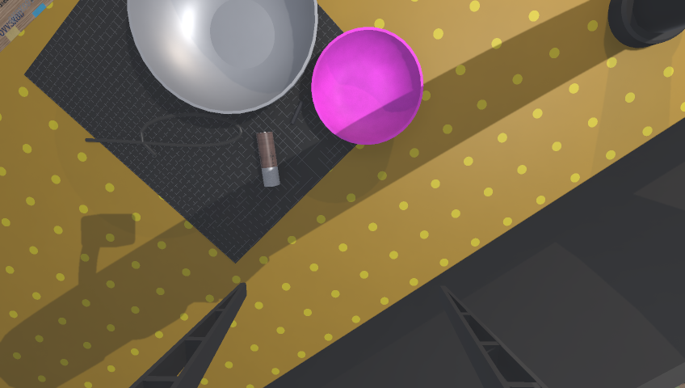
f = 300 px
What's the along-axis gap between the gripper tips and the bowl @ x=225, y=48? Roughly 25.7 centimetres
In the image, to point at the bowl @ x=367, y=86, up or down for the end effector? Up
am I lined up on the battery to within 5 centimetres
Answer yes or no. No
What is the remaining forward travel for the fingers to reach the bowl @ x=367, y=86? Roughly 25.5 centimetres
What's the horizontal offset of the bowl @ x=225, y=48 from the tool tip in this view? 14.8 centimetres to the left
